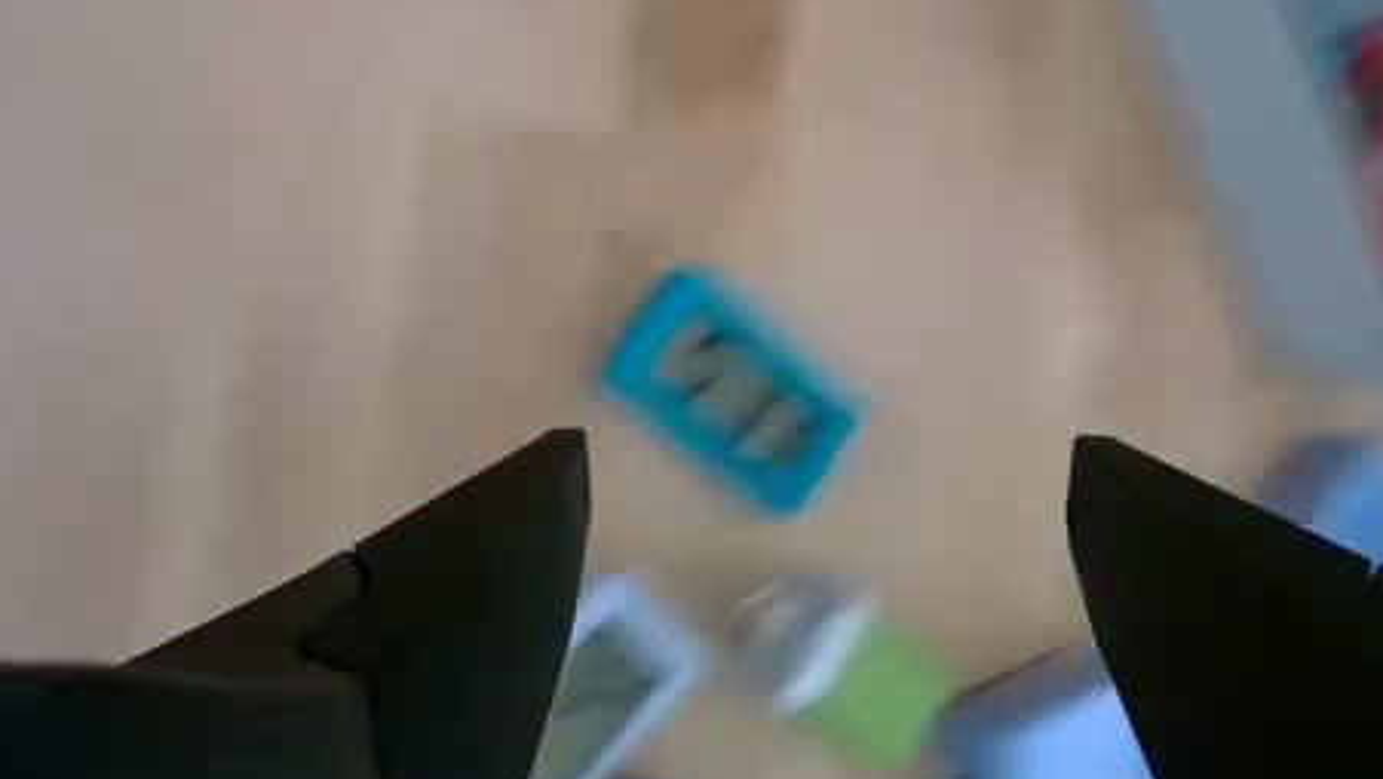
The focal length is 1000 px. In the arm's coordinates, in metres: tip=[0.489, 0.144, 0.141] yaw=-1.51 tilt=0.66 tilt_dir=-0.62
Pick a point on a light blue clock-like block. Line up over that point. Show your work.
Light blue clock-like block: pixel (725, 387)
Where the gripper would land: (515, 463)
Offset right in the image ≈ 0.054 m
Offset up in the image ≈ 0.020 m
Image right, in the arm's axes = (cos(yaw), sin(yaw)) = (cos(-1.51), sin(-1.51)) = (0.061, -0.998)
Image up, in the arm's axes = (-sin(yaw), cos(yaw)) = (0.998, 0.061)
Move = offset right × image right + offset up × image up = 0.054 × (0.061, -0.998) + 0.020 × (0.998, 0.061) = (0.023, -0.053) m
Target = tip + move = (0.489, 0.144) + (0.023, -0.053) = (0.512, 0.091) m
Distance to move = √(0.023² + (-0.053)²) = 0.058 m
Lined up already (within 0.02 m)? 0.058 ≥ 0.02, so no
